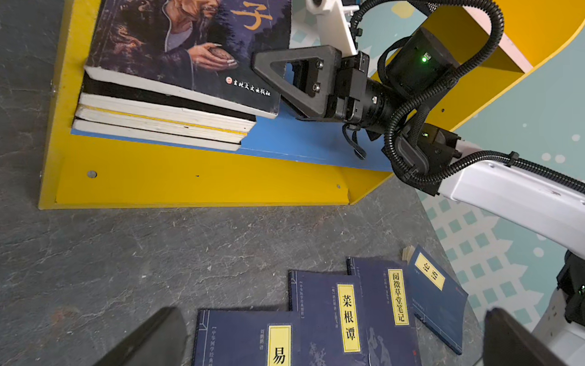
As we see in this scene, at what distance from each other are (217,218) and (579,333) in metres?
0.464

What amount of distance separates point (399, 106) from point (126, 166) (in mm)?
353

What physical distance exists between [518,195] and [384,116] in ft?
0.545

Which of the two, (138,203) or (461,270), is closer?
(138,203)

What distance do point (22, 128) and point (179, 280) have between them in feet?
0.801

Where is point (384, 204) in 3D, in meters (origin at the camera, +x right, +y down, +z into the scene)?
(0.233, 0.048, 0.741)

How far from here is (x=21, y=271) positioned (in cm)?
33.4

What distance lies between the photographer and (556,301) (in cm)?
33.9

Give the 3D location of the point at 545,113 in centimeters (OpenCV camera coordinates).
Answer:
(61.0, -15.4, 64.5)

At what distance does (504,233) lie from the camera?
0.721m

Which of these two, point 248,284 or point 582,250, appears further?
point 248,284

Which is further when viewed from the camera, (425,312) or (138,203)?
(425,312)

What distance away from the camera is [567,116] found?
2.007ft

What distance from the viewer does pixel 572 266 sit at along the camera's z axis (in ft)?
1.030

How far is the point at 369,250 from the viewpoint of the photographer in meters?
0.631

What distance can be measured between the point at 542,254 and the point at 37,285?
88.8 cm

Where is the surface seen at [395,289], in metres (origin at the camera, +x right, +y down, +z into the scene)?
(0.201, 0.187, 0.580)

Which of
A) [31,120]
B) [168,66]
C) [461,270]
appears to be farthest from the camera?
[461,270]

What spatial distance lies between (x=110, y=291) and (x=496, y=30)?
0.452 metres

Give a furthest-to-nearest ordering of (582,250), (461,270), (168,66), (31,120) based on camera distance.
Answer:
(461,270)
(31,120)
(582,250)
(168,66)

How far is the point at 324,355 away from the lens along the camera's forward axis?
1.487 ft

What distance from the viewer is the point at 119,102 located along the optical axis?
262 mm

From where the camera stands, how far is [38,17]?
0.467m
